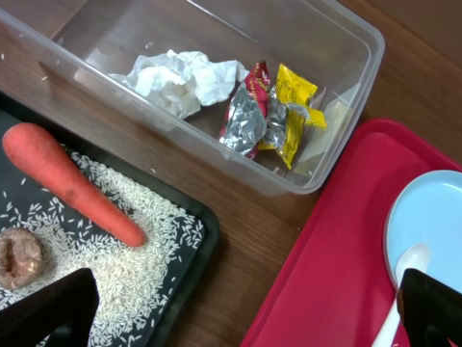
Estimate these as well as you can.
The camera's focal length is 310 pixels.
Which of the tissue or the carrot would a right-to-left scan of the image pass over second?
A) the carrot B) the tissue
A) the carrot
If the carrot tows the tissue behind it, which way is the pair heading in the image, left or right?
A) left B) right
A) left
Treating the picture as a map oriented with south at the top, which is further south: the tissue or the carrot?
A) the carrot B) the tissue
B) the tissue
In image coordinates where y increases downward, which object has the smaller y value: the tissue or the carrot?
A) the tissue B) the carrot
A) the tissue
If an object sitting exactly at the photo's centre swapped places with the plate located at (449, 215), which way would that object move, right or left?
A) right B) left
A) right
